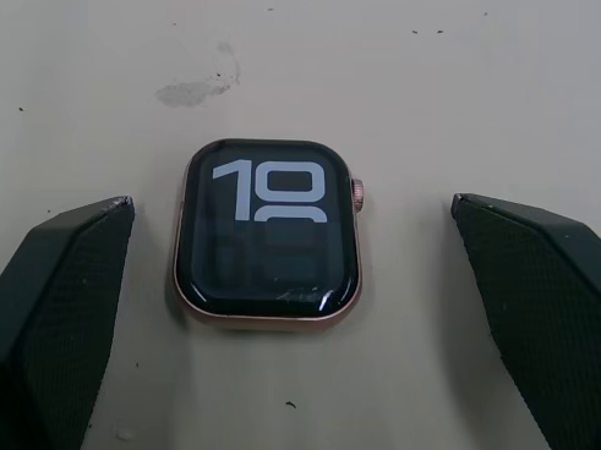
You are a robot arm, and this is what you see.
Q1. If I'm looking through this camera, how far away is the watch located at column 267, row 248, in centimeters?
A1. 9.0 cm

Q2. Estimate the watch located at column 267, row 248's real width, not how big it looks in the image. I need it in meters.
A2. 0.035 m

